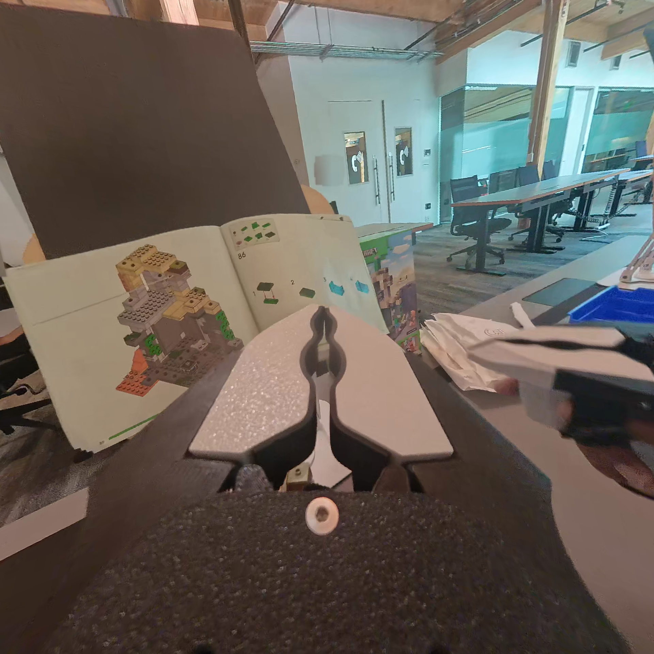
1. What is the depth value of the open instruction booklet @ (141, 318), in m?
I'd say 0.275 m.
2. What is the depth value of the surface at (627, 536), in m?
I'd say 0.269 m.
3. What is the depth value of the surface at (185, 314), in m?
I'd say 0.286 m.
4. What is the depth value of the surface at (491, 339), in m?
I'd say 0.206 m.
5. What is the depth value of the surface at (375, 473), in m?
I'd say 0.069 m.
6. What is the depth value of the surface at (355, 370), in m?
I'd say 0.087 m.
